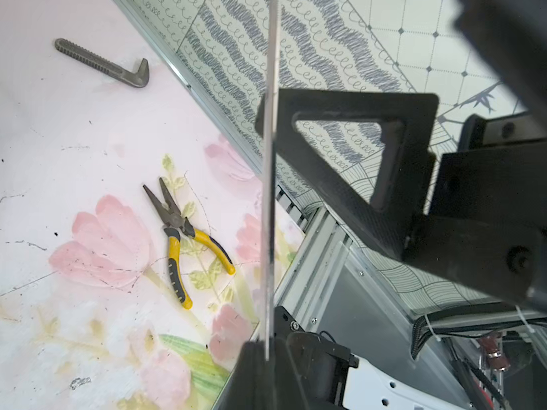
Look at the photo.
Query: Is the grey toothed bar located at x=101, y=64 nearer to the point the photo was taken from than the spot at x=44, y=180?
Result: No
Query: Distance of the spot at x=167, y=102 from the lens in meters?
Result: 0.513 m
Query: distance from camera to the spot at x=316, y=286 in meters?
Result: 0.575 m
